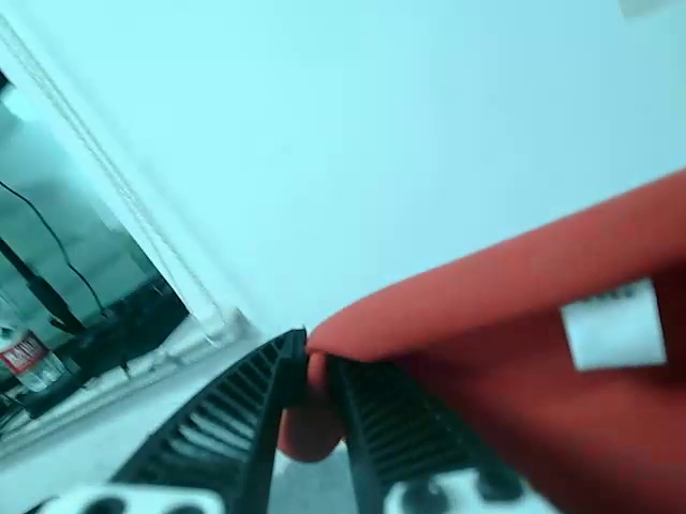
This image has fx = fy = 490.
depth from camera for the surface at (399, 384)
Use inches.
About 4.2 in.
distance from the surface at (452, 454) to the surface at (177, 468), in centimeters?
About 4.7 cm.
